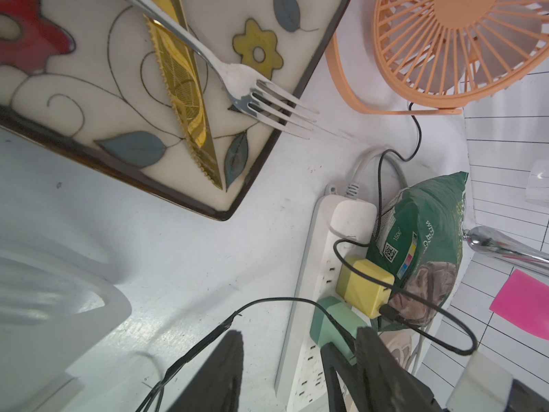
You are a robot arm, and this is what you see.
Query: side-to-side offset of the silver fork at 235,77 from fingertips
(1) left 1.2 inches
(2) right 1.2 inches
Result: (1)
Query: In the image from the wrist camera, what shift lines the gripper up on the gold serrated knife at 186,89?
(1) right 2.1 inches and down 3.3 inches
(2) right 2.1 inches and up 3.3 inches
(3) left 2.1 inches and up 3.3 inches
(4) left 2.1 inches and down 3.3 inches
Result: (3)
Query: In the approach direction, what's the distance between the fingertips and the gold serrated knife at 186,89?
(1) 2.9 inches
(2) 1.5 inches
(3) 5.8 inches
Result: (1)
